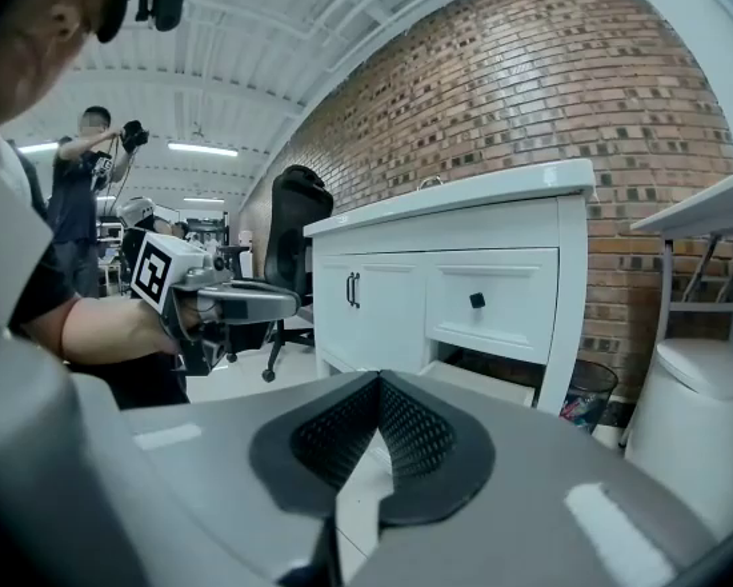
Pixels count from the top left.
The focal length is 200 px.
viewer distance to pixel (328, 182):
163 centimeters
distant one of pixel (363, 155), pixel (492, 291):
pixel (363, 155)
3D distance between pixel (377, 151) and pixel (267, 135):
297 centimeters
